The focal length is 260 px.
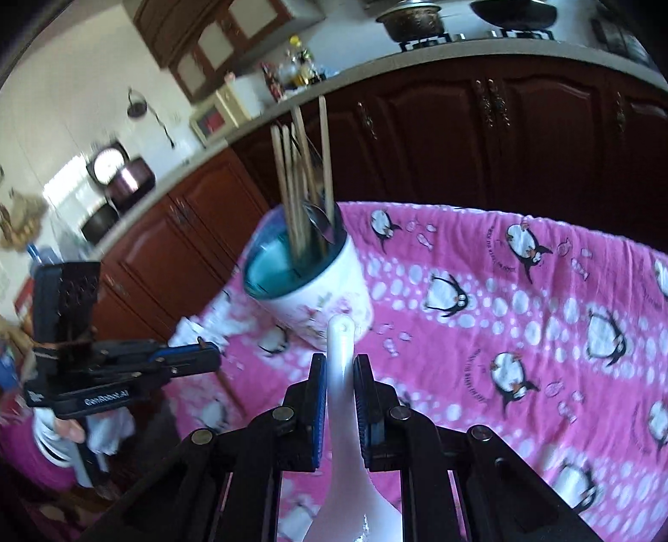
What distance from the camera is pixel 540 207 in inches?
25.86

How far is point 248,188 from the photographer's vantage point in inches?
51.77

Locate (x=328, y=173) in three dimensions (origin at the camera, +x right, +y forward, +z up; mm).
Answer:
(-5, 235, 92)

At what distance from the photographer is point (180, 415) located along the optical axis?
30.0 centimetres

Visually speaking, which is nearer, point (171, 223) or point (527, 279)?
point (527, 279)

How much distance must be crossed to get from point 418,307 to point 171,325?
118.7 centimetres

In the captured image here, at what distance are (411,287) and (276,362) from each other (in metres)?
0.190

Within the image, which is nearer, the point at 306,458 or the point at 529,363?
the point at 306,458

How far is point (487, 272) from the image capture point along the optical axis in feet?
0.828

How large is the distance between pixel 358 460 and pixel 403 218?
11.62 inches

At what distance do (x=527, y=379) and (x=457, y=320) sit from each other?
0.320 feet

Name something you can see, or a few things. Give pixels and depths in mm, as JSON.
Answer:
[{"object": "white spoon", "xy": [341, 377], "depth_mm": 109}]

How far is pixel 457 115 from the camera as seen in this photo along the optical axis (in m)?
0.621

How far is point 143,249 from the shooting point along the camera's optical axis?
933mm

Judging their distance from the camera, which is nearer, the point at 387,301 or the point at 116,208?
the point at 387,301

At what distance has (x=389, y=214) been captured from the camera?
35.2 centimetres

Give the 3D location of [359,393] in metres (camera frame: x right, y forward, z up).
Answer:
(0.010, 0.090, -0.045)

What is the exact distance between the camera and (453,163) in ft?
2.460
